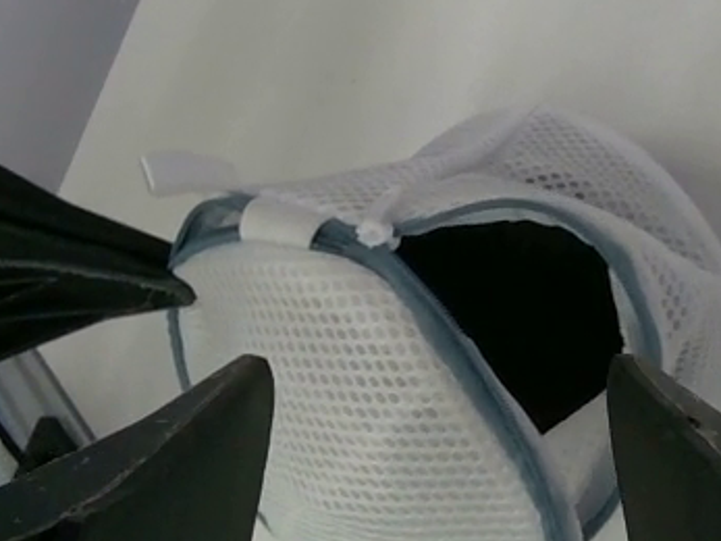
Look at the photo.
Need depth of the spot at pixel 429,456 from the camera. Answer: 20.2 cm
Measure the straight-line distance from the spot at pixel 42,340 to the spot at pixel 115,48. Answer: 48.5 cm
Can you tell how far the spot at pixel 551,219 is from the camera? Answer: 21.4 cm
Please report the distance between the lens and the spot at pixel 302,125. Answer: 49.1 cm
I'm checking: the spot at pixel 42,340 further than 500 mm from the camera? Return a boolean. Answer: False
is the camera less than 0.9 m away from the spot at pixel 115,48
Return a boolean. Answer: True
